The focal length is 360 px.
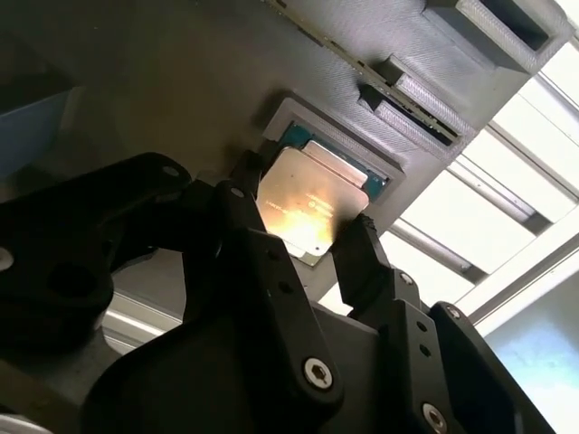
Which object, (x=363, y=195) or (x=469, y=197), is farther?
(x=469, y=197)

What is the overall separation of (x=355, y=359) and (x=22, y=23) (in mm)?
154

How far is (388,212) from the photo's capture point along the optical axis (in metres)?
0.163

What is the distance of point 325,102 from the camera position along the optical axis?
13.9 centimetres

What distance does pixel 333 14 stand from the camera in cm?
12.3

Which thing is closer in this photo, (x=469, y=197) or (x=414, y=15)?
(x=414, y=15)

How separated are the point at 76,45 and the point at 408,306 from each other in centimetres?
14.3

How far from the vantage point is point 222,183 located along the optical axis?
0.117m

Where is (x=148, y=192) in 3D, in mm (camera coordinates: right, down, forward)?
(-37, -6, 94)

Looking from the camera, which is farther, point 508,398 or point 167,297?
point 167,297

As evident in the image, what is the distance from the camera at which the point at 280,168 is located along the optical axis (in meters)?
0.139

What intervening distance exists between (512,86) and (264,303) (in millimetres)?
128

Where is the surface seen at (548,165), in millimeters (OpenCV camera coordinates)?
(117, -23, 160)

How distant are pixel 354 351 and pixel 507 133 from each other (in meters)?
0.125

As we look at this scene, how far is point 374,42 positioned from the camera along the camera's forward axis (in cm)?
12.7

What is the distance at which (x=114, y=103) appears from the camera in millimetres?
139

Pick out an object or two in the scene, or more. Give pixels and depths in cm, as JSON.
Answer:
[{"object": "cpu", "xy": [312, 203], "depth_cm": 14.9}]

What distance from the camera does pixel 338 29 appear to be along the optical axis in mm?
125
